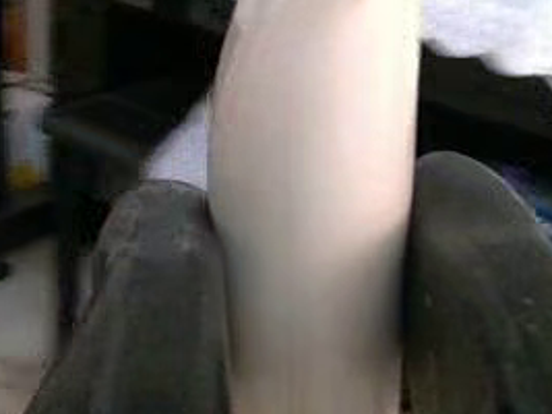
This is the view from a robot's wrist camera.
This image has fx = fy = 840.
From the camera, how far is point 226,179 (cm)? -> 8.4 cm.
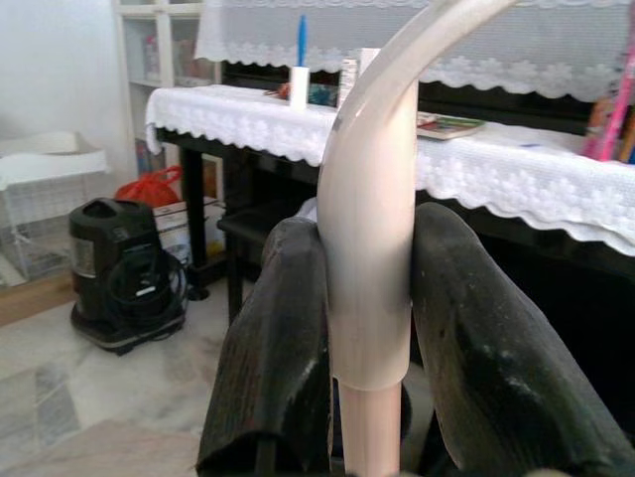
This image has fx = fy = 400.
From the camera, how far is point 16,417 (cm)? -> 94.0 cm.
